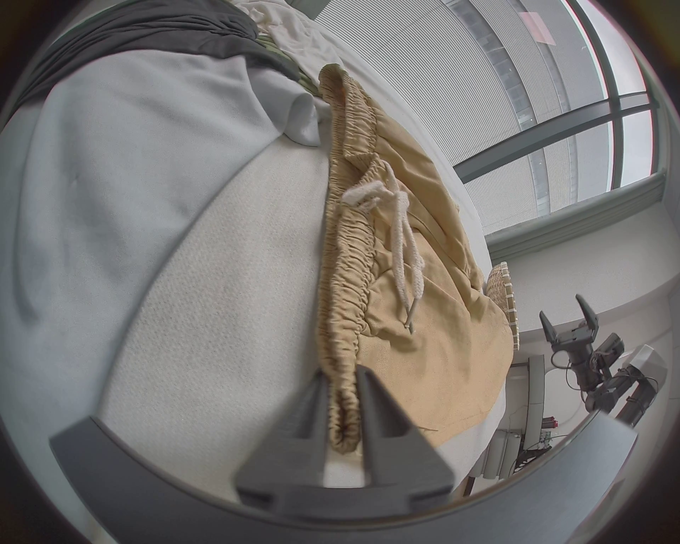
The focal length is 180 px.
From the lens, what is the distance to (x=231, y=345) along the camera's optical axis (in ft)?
0.217

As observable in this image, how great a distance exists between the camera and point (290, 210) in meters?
0.105

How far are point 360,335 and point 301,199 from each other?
0.090 metres

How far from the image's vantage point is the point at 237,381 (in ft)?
0.207

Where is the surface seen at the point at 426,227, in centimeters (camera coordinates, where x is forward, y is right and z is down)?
(17.5, 8.8, -4.7)

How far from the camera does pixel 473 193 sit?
116.2cm

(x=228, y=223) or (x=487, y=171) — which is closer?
(x=228, y=223)

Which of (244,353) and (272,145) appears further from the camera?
(272,145)

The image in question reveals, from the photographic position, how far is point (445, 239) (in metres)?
0.193

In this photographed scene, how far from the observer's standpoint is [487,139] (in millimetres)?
866

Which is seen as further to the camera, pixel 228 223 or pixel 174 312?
pixel 228 223

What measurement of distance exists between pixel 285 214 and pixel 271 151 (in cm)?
5.0

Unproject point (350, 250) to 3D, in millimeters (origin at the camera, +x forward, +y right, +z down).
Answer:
(108, 7, -14)

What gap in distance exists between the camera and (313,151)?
13.3cm

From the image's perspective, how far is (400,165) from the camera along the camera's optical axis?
0.142 metres

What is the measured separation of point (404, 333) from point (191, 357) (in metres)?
0.116

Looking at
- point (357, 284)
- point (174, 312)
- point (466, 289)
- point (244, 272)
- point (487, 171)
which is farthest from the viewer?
point (487, 171)

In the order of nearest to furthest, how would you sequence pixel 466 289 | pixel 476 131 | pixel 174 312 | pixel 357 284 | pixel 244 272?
pixel 174 312
pixel 244 272
pixel 357 284
pixel 466 289
pixel 476 131

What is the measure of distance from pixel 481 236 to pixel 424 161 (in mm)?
984

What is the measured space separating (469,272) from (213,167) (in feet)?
1.020

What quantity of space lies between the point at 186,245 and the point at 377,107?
0.187 m

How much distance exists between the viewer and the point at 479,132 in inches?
33.27

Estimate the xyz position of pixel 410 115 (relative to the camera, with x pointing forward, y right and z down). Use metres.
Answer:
(0.511, 0.255, -0.567)
